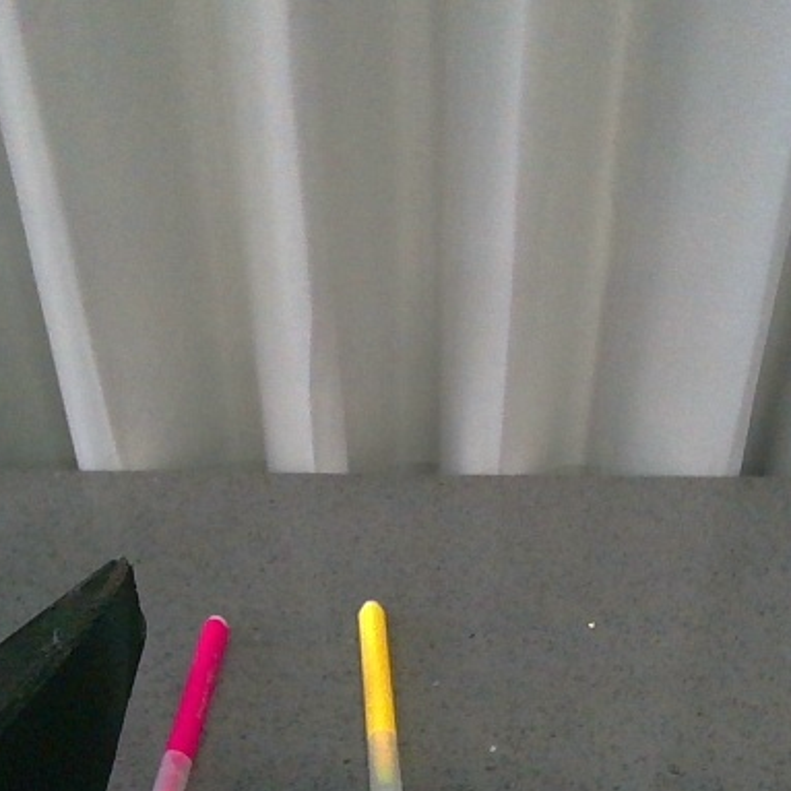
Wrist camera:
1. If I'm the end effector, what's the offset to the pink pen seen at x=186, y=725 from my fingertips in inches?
left by 5, then down by 11, then forward by 8
